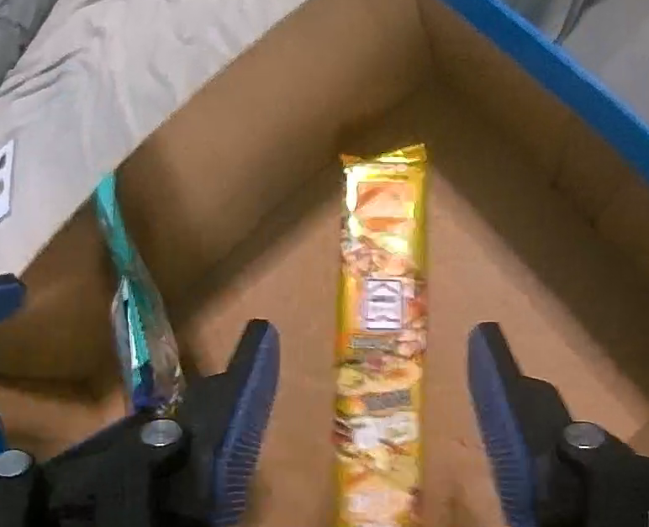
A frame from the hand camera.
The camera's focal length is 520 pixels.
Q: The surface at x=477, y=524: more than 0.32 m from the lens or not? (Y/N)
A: N
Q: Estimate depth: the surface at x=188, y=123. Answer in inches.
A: 7.8 in
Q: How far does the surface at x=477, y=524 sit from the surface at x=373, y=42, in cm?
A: 23.2 cm
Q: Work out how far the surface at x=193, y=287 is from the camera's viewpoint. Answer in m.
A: 0.292 m
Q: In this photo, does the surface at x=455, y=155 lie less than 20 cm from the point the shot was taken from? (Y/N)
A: N
